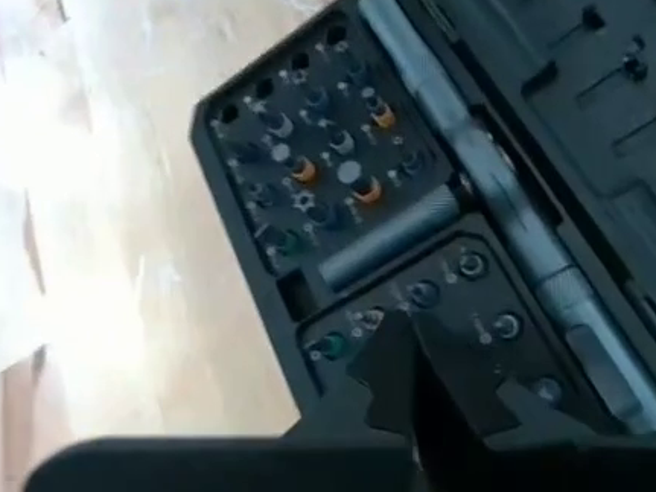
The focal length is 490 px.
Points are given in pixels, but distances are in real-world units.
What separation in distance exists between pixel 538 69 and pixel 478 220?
2.03 inches

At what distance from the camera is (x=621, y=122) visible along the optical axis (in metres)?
0.13

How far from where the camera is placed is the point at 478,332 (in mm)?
126

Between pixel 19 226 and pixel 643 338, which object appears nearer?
pixel 643 338

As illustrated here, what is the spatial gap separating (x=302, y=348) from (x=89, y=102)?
17.3 cm

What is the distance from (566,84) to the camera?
0.468 ft

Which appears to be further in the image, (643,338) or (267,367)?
(267,367)

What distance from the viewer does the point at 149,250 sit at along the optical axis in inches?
8.04

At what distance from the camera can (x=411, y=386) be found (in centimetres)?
7.1

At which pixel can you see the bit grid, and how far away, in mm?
[338, 165], 158 mm

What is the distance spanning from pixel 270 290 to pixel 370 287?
0.104 ft

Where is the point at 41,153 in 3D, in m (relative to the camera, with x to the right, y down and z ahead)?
(-0.137, -0.044, 0.249)

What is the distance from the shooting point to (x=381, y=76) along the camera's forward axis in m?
0.16

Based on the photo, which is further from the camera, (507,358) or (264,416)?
(264,416)

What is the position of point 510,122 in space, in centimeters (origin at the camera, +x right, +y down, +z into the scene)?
(5.5, -3.7, 14.4)

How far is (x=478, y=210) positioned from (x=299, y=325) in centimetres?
6.1

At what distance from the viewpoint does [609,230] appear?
0.13 metres

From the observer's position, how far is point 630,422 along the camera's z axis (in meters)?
0.11
